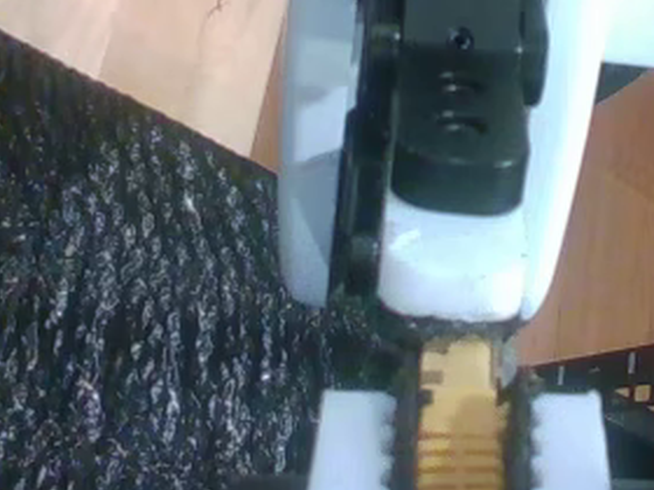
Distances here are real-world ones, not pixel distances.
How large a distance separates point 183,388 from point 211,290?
0.127 feet

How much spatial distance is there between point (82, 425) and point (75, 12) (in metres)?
0.21

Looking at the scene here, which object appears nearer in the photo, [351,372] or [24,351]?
[24,351]

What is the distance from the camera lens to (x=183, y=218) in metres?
0.55

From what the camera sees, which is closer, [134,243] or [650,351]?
[134,243]

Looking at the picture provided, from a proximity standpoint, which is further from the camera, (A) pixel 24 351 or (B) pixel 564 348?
(B) pixel 564 348

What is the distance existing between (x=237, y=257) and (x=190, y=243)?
0.072 feet

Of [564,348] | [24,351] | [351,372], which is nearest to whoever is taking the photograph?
[24,351]

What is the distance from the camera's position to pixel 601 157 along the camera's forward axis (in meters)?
1.97

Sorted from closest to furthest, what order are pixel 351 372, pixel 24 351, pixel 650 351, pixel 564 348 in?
pixel 24 351, pixel 351 372, pixel 650 351, pixel 564 348

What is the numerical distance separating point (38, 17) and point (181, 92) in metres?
0.08

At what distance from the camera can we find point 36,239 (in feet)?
1.68

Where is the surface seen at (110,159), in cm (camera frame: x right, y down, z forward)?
(-7.9, -3.2, 53.5)

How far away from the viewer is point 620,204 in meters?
1.98

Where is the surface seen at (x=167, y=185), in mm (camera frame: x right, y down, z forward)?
(-60, -23, 550)

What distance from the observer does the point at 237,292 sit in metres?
0.56

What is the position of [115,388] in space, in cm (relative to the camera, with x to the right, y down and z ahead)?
(-7.4, 5.0, 52.5)

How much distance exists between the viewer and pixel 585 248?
1.91 m

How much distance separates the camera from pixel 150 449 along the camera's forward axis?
1.746ft

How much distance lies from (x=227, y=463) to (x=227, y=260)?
76mm

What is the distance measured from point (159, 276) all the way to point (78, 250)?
0.04 m

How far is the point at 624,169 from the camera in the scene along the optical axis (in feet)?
6.57

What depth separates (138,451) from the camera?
1.737 feet
